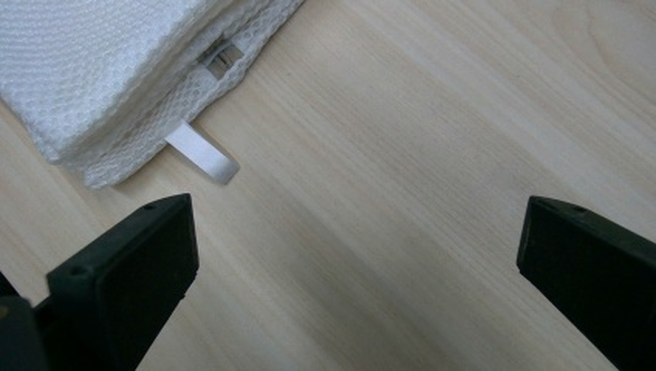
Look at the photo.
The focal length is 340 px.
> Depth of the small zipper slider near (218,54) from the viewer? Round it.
Approximately 14 centimeters.
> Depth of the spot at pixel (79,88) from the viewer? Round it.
Approximately 12 centimeters.
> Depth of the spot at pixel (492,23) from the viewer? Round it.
Approximately 14 centimeters.
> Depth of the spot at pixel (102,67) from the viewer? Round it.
Approximately 12 centimeters.
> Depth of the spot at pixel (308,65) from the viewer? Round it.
Approximately 15 centimeters.
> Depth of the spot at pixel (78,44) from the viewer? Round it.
Approximately 12 centimeters.
